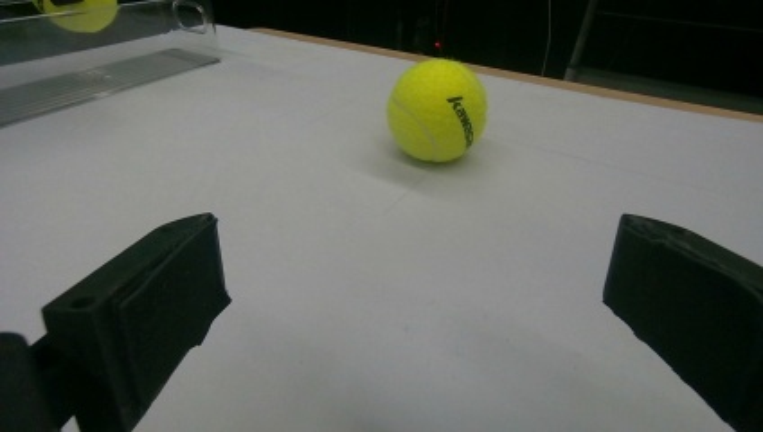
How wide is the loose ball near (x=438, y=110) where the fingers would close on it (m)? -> about 0.062 metres
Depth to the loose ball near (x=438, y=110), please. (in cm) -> about 23.2 centimetres
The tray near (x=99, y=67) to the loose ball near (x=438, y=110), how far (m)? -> about 0.324 metres
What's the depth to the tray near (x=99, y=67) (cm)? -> about 35.4 centimetres
